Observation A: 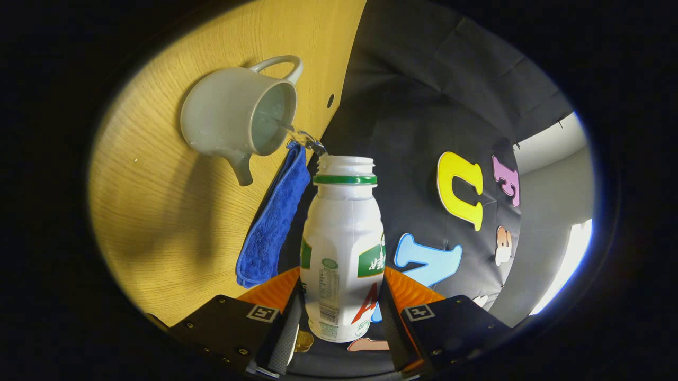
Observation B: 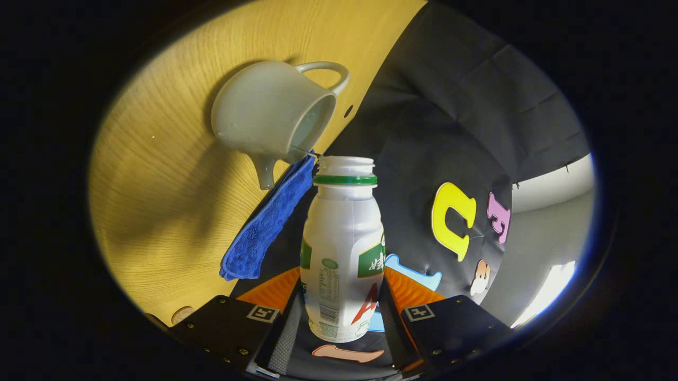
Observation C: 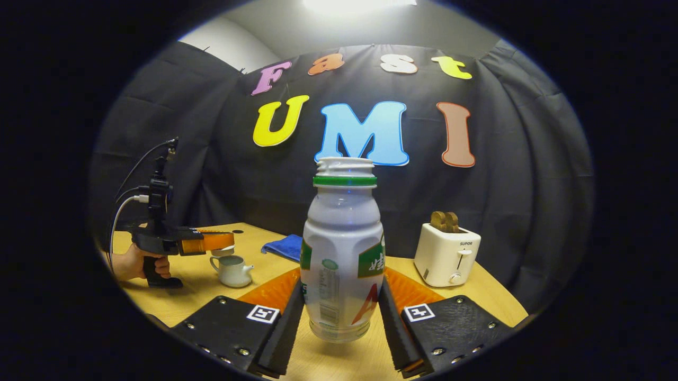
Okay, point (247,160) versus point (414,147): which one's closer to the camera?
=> Point (414,147).
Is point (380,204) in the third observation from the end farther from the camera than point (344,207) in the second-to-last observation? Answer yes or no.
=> Yes.
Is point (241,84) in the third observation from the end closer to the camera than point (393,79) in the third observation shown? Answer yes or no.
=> Yes.
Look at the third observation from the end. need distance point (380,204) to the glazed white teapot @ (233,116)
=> About 18 inches.
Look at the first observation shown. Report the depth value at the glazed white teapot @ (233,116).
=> About 3 inches.
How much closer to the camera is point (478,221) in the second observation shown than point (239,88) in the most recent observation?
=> 7 inches.
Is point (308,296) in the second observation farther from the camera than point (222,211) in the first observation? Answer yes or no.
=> No.
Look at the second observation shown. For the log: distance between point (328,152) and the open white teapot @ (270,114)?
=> About 21 inches.
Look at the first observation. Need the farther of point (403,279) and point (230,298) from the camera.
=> Point (403,279).
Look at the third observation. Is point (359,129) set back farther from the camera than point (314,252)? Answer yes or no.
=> Yes.
